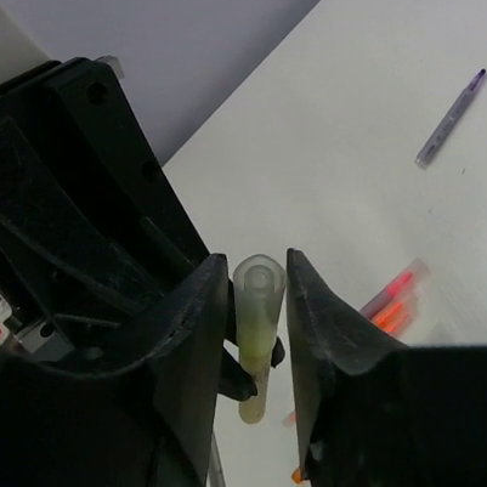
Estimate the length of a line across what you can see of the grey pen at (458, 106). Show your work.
Real size ≈ 10.4 cm
Endpoints: (419, 165), (484, 69)
Size in the image = √((484 - 419)² + (165 - 69)²) = 116 px
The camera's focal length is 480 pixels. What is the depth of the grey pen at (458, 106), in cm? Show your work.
Depth = focal length · real size / size in the image = 480 · 10.4 / 116 = 43.0 cm
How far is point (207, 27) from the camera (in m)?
0.70
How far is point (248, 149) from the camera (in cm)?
63.3
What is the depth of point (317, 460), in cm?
7.4
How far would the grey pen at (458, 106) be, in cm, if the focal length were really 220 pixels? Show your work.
Depth = focal length · real size / size in the image = 220 · 10.4 / 116 = 19.7 cm
